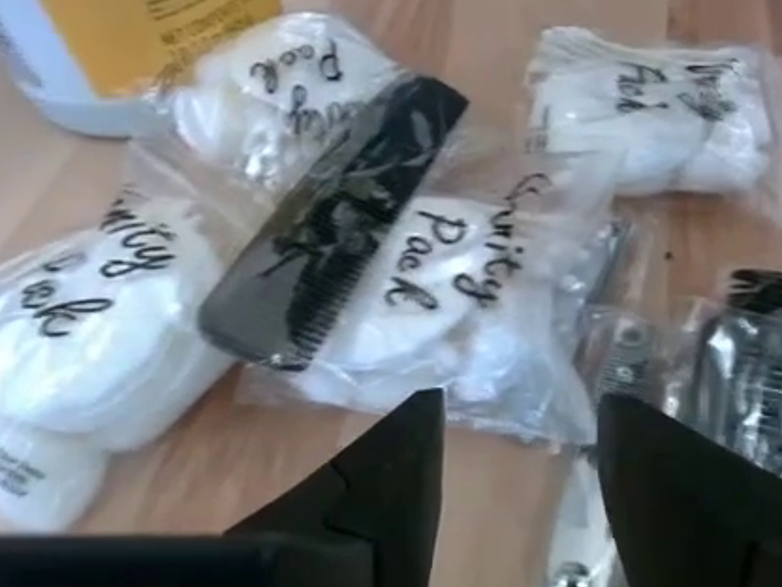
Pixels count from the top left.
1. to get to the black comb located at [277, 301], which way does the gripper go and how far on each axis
5.6 centimeters left, 0.4 centimeters up, 4.6 centimeters forward
